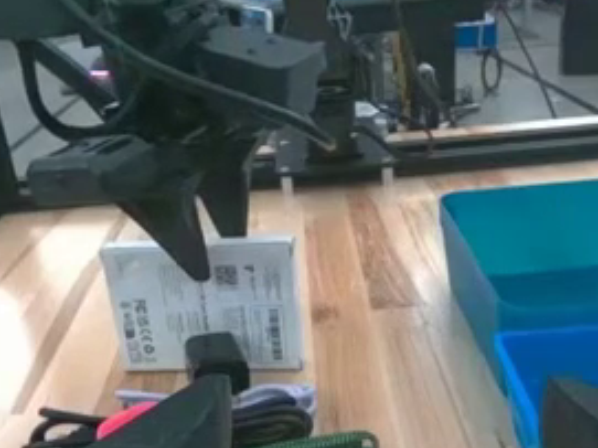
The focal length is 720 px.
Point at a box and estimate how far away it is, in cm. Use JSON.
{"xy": [173, 307], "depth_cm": 44.5}
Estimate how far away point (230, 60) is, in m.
0.344
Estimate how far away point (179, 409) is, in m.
0.090
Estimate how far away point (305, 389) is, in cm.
40.7
